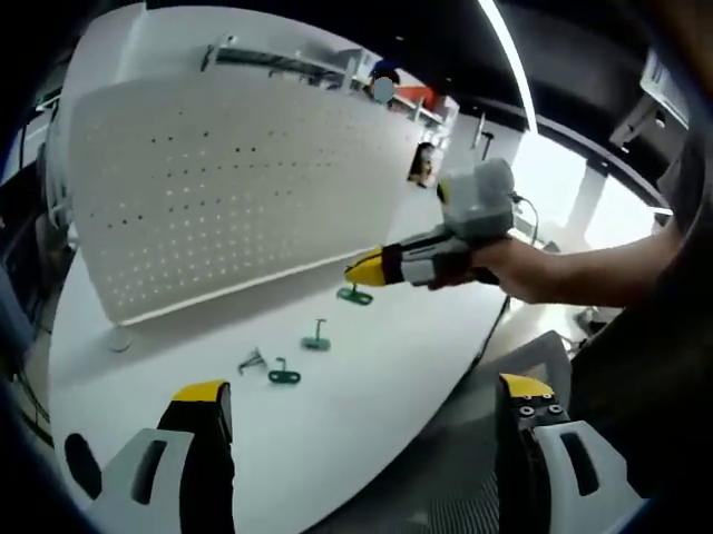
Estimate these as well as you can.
Operator: Taking 20 cm as the threshold, is the pegboard at x=223, y=190 beyond it from the camera?
(a) Yes
(b) No
Robot: (a) Yes
Operator: what depth is the surface at x=222, y=230 at
(a) 32.9 cm
(b) 70.7 cm
Robot: (a) 32.9 cm
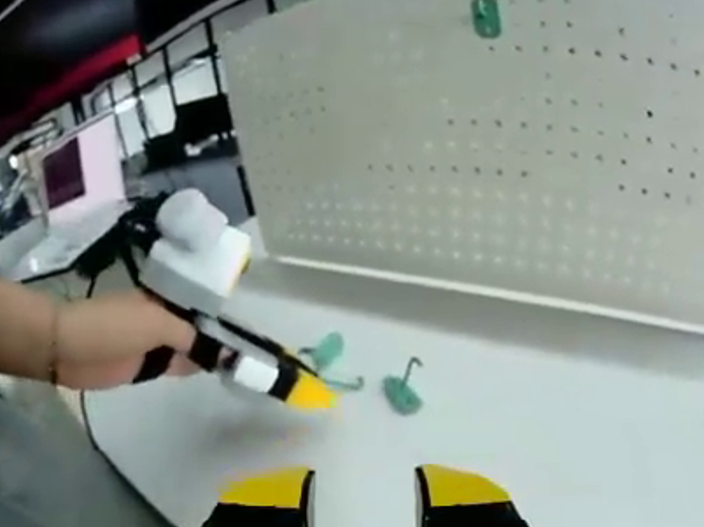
Operator: Taking 75 cm as the threshold, is the green hooks at x=401, y=387 beyond it from the camera?
(a) Yes
(b) No
Robot: (b) No
Operator: what depth is the surface at x=645, y=475 at
(a) 37.9 cm
(b) 3.9 cm
(c) 17.8 cm
(d) 8.4 cm
Robot: (c) 17.8 cm
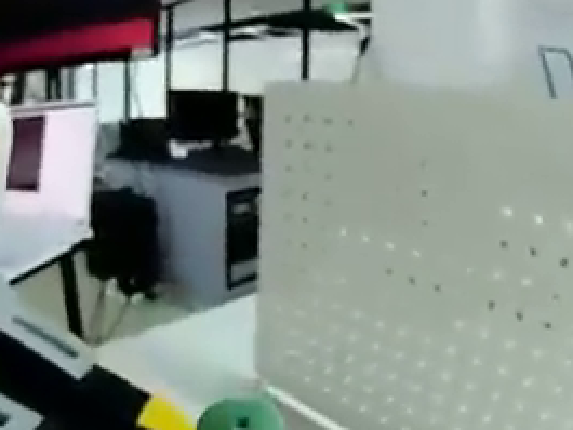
Operator: Taking 900 cm as the threshold, is the surface at x=325, y=27 beyond it from the camera?
(a) No
(b) Yes
Robot: (a) No
Operator: what depth is the surface at x=184, y=202 at
(a) 2092.0 cm
(b) 514.0 cm
(c) 254.8 cm
(d) 1037.0 cm
Robot: (c) 254.8 cm
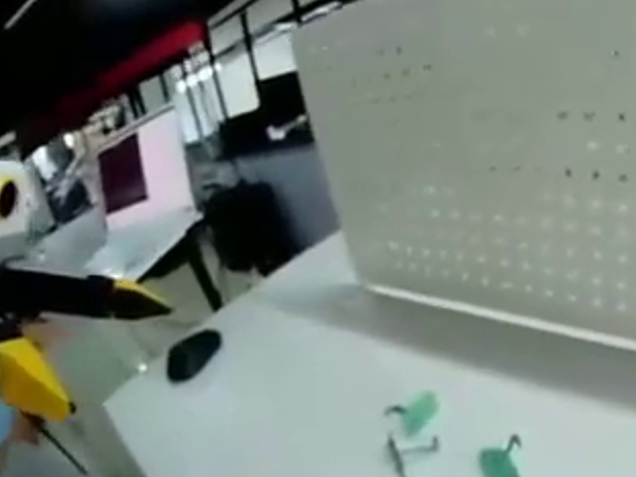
Operator: Taking 80 cm as the threshold, is the dark mouse at x=192, y=355 beyond it from the camera?
(a) No
(b) Yes
Robot: (a) No
Operator: what depth is the surface at x=510, y=345 at
(a) 22.3 cm
(b) 12.4 cm
(c) 6.9 cm
(d) 40.1 cm
Robot: (d) 40.1 cm
